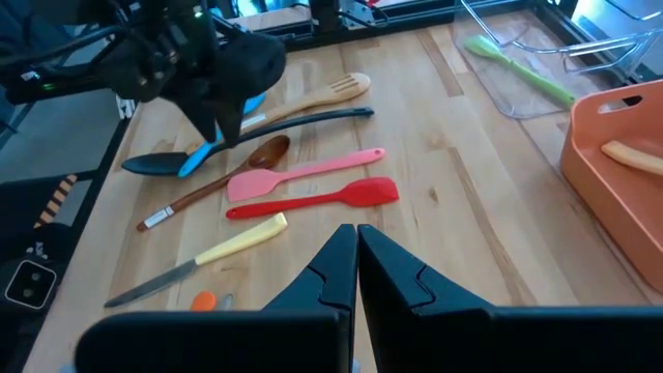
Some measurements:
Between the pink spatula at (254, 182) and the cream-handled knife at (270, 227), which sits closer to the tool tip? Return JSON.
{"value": "cream-handled knife"}
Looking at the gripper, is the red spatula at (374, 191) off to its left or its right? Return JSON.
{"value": "right"}
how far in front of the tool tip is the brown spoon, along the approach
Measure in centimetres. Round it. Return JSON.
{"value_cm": 35}
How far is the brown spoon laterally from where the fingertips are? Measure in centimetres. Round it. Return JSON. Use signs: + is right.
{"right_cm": -10}
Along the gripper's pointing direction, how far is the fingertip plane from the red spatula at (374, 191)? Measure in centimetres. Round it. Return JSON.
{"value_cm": 28}
